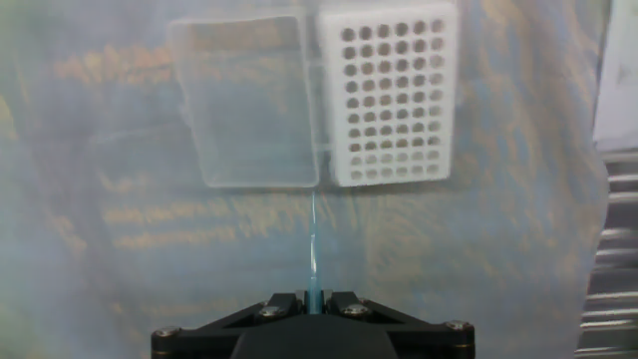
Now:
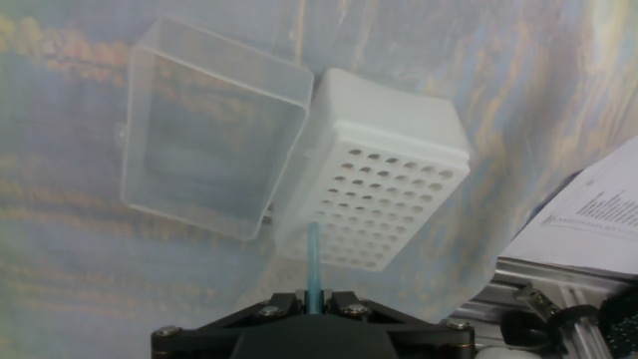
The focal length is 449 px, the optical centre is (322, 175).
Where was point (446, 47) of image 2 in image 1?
out of view
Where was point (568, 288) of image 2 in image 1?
out of view
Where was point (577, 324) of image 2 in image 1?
out of view
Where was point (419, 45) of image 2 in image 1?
out of view
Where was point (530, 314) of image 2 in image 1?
out of view
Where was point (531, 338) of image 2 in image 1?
out of view
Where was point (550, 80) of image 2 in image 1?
out of view
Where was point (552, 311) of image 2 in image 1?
out of view
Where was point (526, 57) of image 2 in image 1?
out of view
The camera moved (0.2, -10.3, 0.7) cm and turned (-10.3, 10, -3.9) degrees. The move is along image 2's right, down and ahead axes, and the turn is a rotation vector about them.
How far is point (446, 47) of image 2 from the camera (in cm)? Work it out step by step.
Same point in image 1: out of view, so can't triangulate
Estimated depth ≈ 24.4 cm
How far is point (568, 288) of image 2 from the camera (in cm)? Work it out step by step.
Same point in image 1: out of view, so can't triangulate
Estimated depth ≈ 45.5 cm
